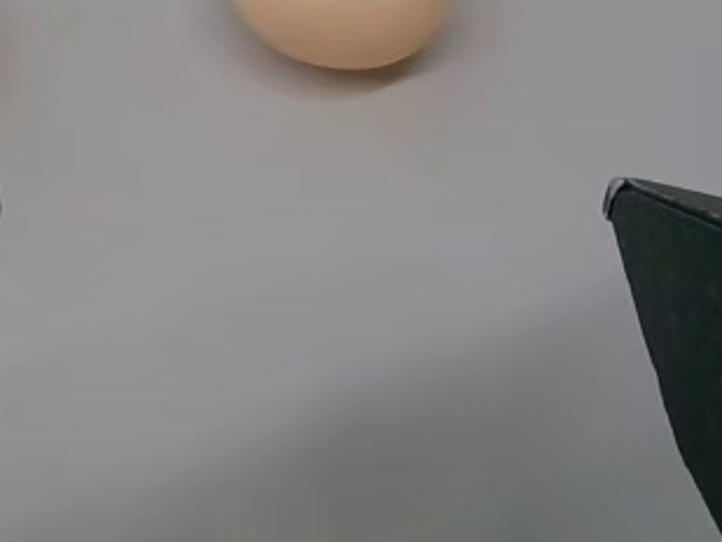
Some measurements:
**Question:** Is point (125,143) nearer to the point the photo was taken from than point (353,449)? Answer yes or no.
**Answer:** No

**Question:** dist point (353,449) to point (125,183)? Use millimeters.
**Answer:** 73

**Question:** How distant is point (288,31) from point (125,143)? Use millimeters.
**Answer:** 43

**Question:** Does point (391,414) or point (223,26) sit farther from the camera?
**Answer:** point (223,26)

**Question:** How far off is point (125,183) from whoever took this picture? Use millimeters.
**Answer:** 189

